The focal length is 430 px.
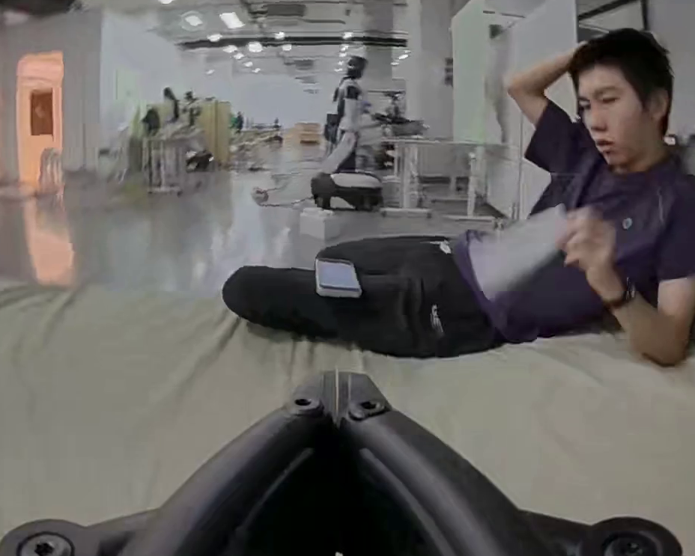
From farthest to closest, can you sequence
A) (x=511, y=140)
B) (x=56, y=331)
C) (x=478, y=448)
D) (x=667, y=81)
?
1. (x=511, y=140)
2. (x=56, y=331)
3. (x=667, y=81)
4. (x=478, y=448)

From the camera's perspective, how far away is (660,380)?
1.853 feet

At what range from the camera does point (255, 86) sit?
5.959 metres

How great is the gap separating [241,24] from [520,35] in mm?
4815

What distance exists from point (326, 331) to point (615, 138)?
640mm

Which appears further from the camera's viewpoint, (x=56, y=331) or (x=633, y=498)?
(x=56, y=331)

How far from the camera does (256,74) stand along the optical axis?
5913 mm

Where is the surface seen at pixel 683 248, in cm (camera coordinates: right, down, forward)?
(58.0, -2.1, 59.0)

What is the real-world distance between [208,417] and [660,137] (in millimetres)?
925

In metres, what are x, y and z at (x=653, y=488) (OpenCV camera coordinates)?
(0.348, 0.263, 0.380)

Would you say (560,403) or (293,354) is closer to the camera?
(560,403)

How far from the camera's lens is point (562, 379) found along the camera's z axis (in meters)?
0.627

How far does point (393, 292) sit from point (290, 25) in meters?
6.515

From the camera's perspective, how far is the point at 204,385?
66.2cm

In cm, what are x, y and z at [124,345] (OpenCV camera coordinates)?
(-43.7, 14.9, 77.1)

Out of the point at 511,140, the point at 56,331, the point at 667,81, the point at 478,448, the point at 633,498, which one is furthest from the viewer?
the point at 511,140

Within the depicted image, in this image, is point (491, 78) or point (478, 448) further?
point (491, 78)

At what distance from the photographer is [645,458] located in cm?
42.8

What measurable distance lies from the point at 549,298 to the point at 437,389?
279 millimetres

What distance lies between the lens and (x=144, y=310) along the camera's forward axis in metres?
0.936

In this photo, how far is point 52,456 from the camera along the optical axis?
449 mm

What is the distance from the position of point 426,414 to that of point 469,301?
251 millimetres

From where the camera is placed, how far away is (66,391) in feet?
1.943
